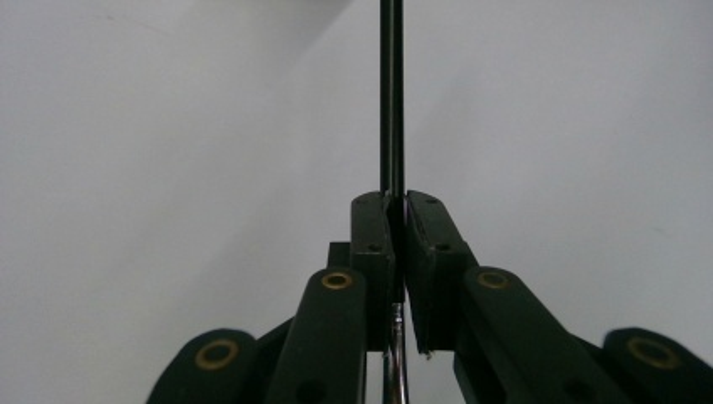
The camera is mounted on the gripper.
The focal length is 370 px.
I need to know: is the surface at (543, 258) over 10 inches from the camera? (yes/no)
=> No
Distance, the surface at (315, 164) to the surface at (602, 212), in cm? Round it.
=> 14 centimeters
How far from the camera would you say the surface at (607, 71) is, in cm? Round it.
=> 20 centimeters
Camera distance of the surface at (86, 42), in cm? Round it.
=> 23 centimeters
